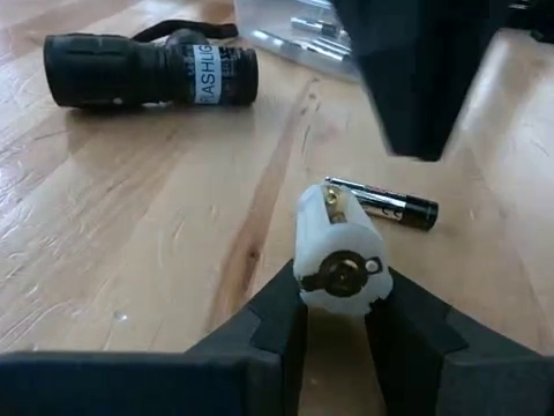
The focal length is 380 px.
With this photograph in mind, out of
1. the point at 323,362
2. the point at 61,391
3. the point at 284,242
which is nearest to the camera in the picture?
the point at 61,391

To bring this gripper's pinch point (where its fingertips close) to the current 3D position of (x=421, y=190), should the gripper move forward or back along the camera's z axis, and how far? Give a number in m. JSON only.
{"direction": "forward", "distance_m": 0.030}

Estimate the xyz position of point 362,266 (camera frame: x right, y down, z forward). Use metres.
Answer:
(0.018, 0.012, 0.079)

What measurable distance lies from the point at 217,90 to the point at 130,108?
41mm

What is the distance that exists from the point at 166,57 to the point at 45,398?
157mm

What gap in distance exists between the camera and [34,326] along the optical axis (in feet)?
0.32

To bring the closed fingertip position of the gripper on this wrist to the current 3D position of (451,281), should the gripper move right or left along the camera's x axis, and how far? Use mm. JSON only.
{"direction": "right", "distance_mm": 34}

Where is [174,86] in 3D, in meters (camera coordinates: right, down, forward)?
(-0.045, -0.054, 0.168)

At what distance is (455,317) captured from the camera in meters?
0.07

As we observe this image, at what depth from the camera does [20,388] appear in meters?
0.04

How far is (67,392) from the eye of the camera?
37 millimetres

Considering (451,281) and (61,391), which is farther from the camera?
(451,281)

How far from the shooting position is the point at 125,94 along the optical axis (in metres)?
0.16

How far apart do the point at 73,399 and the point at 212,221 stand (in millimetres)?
89

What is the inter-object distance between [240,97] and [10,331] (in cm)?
12.4

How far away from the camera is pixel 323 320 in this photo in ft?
0.32

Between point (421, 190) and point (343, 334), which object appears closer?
point (343, 334)

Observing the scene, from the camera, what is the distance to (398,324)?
7.5 centimetres

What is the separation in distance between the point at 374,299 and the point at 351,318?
0.02 meters

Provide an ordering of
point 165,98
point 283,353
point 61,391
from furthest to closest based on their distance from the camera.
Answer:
point 165,98
point 283,353
point 61,391

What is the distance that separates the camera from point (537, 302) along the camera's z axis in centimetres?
10.1

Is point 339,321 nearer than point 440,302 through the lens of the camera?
No

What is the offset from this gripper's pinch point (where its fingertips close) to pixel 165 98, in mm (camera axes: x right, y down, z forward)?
(-67, -69, 63)

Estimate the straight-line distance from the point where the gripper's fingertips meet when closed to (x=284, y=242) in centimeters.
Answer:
1.9

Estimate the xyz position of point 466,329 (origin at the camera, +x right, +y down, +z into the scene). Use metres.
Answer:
(0.033, 0.021, 0.063)

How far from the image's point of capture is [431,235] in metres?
0.12

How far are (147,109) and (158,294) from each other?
0.340ft
